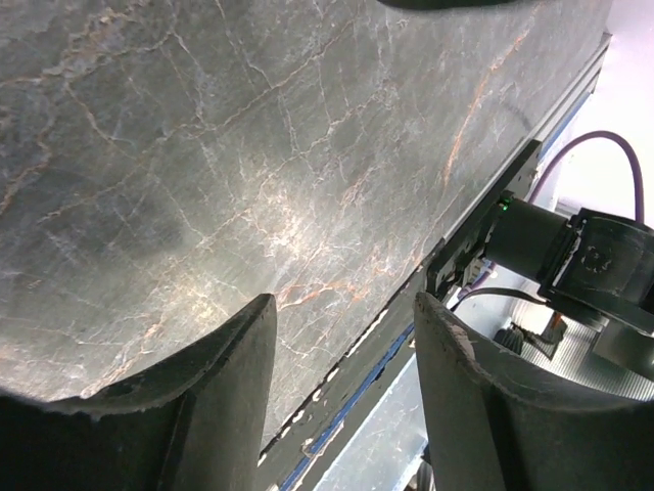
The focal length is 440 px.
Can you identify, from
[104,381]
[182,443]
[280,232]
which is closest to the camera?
[182,443]

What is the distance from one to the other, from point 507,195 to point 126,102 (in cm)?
34.8

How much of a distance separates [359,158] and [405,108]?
3.8 centimetres

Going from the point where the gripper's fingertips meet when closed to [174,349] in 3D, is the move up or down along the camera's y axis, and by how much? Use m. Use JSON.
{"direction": "down", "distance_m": 0.019}

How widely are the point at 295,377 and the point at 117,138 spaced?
17.5 cm

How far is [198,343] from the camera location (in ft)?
0.334

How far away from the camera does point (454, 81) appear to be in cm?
24.5

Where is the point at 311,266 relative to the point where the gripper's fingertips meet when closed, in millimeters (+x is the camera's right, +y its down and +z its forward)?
(-13, -9, 63)

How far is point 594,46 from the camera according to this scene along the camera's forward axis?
1.524 feet

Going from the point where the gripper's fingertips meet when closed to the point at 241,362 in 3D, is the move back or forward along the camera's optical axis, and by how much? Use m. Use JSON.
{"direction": "back", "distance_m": 0.049}

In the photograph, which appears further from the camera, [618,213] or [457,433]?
[618,213]

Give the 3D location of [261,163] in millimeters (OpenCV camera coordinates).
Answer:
(-23, -29, 158)

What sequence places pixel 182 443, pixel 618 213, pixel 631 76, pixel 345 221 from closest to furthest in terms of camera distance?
pixel 182 443, pixel 345 221, pixel 631 76, pixel 618 213

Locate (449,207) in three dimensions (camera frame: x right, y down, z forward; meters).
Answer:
(0.091, -0.028, 0.324)

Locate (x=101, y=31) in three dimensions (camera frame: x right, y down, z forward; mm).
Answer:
(-51, -48, 101)

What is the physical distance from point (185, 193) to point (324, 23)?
0.075 m

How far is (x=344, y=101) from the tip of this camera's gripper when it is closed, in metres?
0.082

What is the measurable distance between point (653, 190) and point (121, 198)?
2.323ft

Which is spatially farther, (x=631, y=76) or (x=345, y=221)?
(x=631, y=76)

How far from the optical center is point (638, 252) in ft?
1.031

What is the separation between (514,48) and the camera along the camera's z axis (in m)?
0.292

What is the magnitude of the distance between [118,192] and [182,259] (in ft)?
0.112

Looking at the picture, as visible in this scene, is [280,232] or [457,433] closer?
[457,433]

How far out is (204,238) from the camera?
152mm

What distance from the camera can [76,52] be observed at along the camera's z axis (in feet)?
0.326

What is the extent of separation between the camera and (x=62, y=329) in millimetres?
126

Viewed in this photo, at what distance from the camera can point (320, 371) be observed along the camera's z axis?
273 millimetres
